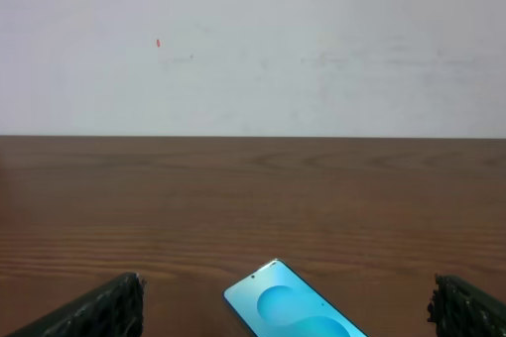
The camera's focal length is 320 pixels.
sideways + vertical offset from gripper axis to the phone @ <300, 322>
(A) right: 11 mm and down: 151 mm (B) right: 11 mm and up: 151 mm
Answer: (A) right: 11 mm and down: 151 mm
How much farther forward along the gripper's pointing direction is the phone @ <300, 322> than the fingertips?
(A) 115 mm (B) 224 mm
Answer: (A) 115 mm
